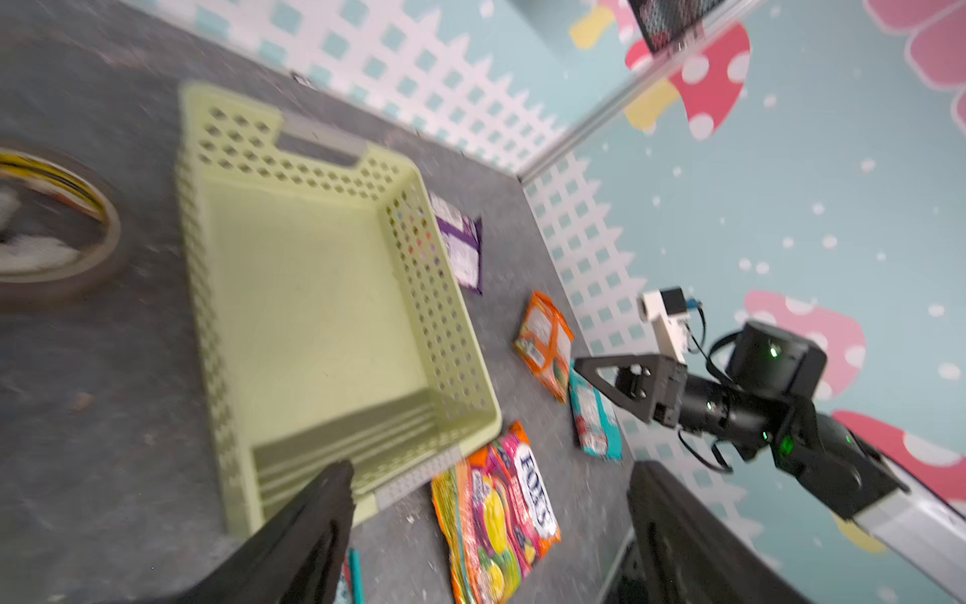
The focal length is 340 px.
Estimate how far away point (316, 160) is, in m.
0.329
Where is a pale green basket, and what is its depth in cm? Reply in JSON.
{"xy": [343, 357], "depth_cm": 32.4}
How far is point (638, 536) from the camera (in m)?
0.090
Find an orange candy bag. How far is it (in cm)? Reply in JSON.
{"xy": [545, 338], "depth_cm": 58.1}
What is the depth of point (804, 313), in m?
0.590
